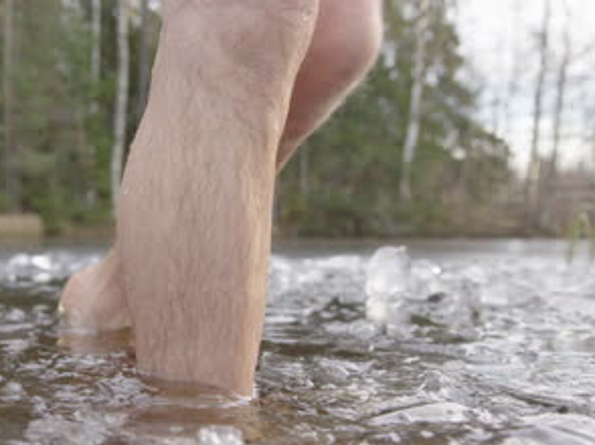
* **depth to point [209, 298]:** 691 mm
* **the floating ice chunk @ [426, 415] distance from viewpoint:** 654 mm
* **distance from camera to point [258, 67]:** 714 mm
